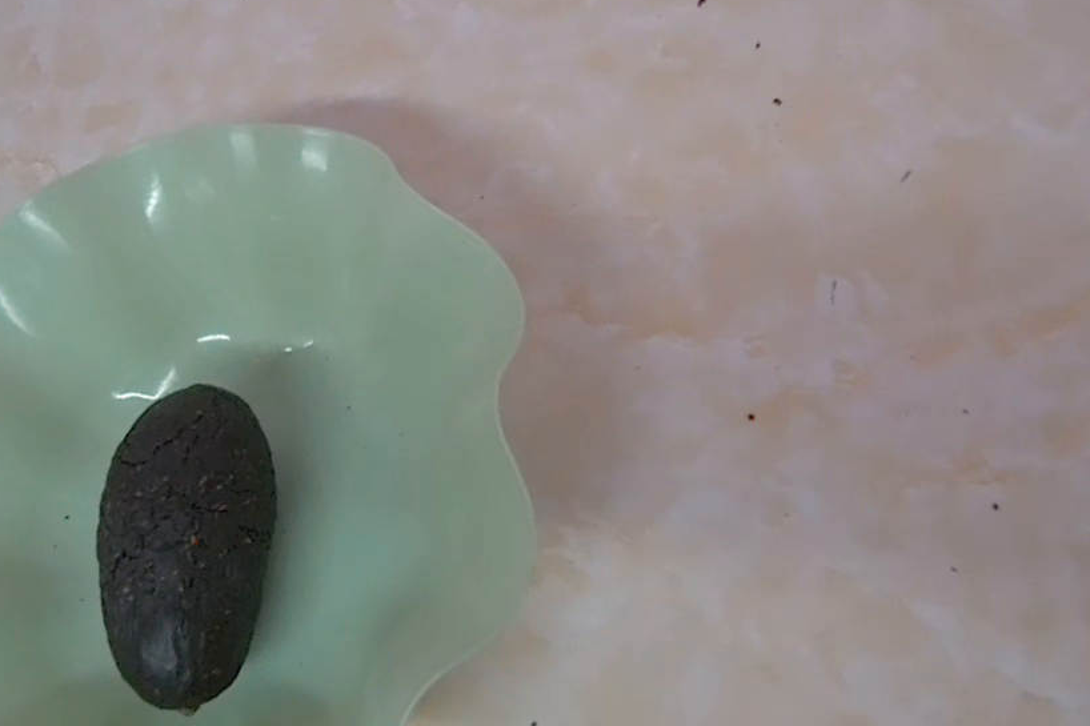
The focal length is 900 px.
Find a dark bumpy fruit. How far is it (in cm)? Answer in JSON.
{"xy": [185, 488], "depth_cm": 26.4}
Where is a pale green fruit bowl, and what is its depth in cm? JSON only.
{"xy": [239, 255], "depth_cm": 31.7}
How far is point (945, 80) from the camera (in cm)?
31.8
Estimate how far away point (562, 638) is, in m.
0.28
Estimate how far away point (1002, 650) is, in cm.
25.0
